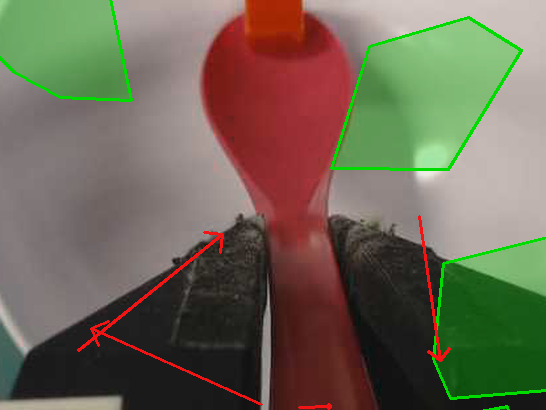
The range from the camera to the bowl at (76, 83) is 0.214 metres.
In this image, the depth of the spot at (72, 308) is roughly 0.193 metres.
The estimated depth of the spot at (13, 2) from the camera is 0.193 metres.
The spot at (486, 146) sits 0.222 metres from the camera.
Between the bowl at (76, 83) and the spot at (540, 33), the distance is 0.113 metres.
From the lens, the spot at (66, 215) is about 0.208 metres away.
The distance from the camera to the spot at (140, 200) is 0.228 metres.
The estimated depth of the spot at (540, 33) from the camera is 0.205 metres.
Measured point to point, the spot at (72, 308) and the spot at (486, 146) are 0.111 metres apart.
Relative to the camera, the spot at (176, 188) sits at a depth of 0.233 metres.
